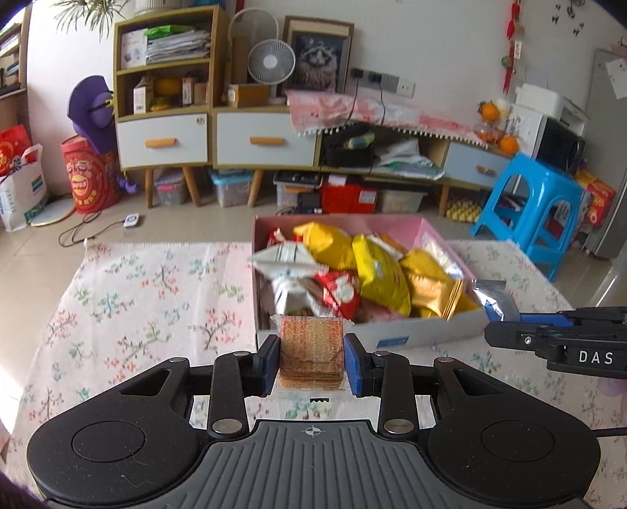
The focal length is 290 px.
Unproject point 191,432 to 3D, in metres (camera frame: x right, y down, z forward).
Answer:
(-0.028, 0.037, 0.055)

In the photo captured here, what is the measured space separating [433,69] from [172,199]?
4.372 feet

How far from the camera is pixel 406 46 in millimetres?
992

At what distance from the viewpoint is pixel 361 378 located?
96 millimetres

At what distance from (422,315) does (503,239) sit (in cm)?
99.8

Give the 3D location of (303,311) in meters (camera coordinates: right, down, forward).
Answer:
(-0.010, 0.038, 0.271)

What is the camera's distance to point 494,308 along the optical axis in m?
0.192

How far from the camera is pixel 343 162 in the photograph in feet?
3.463

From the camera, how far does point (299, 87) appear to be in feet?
3.517

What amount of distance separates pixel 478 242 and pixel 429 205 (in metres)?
0.953

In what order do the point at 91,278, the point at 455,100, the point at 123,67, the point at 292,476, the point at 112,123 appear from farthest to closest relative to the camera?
the point at 455,100 > the point at 112,123 > the point at 123,67 > the point at 91,278 > the point at 292,476

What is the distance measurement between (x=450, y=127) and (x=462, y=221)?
19.06 inches

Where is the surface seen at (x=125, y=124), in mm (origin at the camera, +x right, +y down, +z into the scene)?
(-695, -536, 812)

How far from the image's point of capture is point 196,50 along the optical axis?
710 mm

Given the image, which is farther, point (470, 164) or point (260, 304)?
point (470, 164)

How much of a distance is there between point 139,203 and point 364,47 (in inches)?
47.52

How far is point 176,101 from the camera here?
932 millimetres

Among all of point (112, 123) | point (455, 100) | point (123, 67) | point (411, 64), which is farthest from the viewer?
point (455, 100)

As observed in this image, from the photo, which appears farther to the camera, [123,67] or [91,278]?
[123,67]

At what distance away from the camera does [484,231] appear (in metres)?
1.242

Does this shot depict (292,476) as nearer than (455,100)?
Yes

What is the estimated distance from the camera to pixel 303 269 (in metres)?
0.290

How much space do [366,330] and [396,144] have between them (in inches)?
42.48
